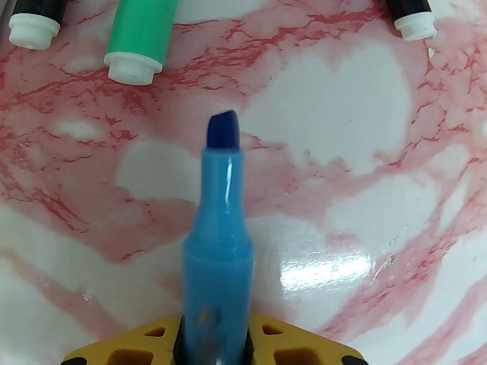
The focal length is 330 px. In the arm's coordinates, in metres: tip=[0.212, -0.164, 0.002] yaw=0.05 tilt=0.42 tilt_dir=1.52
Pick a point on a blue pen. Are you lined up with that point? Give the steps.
Blue pen: pixel (218, 254)
Spot straight below the gripper: (195, 314)
Offset right in the image ≈ 0.003 m
Offset up in the image ≈ 0.030 m
Image right, in the arm's axes = (cos(yaw), sin(yaw)) = (cos(0.05), sin(0.05)) = (0.999, 0.050)
Image up, in the arm's axes = (-sin(yaw), cos(yaw)) = (-0.050, 0.999)
Move = offset right · image right + offset up · image up = 0.003 · (0.999, 0.050) + 0.030 · (-0.050, 0.999) = (0.001, 0.030) m
Goal = tip + move = (0.212, -0.164) + (0.001, 0.030) = (0.213, -0.134) m
Distance to move = √(0.001² + 0.030²) = 0.030 m
Lined up (within 0.02 m)? 0.030 ≥ 0.02, so no
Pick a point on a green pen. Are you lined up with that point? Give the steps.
Green pen: pixel (151, 1)
Spot straight below the gripper: (195, 314)
Offset right in the image ≈ -0.012 m
Offset up in the image ≈ 0.087 m
Image right, in the arm's axes = (cos(yaw), sin(yaw)) = (cos(0.05), sin(0.05)) = (0.999, 0.050)
Image up, in the arm's axes = (-sin(yaw), cos(yaw)) = (-0.050, 0.999)
Move = offset right · image right + offset up · image up = -0.012 · (0.999, 0.050) + 0.087 · (-0.050, 0.999) = (-0.016, 0.086) m
Goal = tip + move = (0.212, -0.164) + (-0.016, 0.086) = (0.196, -0.078) m
Distance to move = √((-0.016)² + 0.086²) = 0.087 m
Lined up (within 0.02 m)? 0.087 ≥ 0.02, so no
